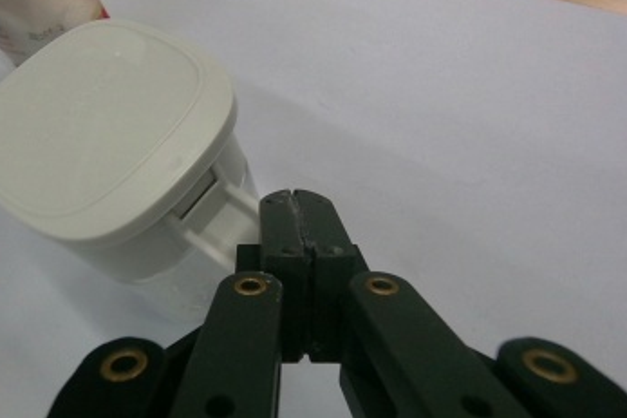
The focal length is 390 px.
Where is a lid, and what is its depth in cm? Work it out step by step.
Position in the image: (93, 138)
Edges: (15, 215), (186, 43)
Size in pixels = √((186 − 15)² + (215 − 43)²) = 243 px
Physical size ≈ 7.3 cm
Distance from the camera = focal length × physical size / size in pixels = 390 × 7.3 / 243 = 11.7 cm
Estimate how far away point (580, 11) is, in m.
0.251
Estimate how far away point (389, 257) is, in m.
0.195
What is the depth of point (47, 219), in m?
0.105
